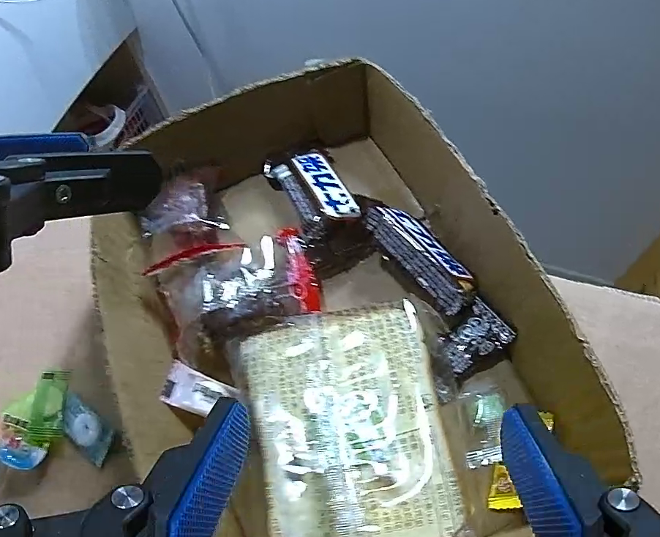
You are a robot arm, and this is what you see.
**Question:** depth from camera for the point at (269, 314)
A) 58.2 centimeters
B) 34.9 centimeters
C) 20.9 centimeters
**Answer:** C

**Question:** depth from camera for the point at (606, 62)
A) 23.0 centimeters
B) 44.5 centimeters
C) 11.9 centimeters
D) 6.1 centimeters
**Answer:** B

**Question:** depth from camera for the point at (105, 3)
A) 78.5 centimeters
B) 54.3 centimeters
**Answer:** B

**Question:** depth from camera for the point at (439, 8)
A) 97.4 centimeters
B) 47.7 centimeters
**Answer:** B

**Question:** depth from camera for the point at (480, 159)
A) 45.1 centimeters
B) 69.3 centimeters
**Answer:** B

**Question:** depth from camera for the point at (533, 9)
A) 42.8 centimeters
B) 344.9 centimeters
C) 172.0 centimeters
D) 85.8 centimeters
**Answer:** A

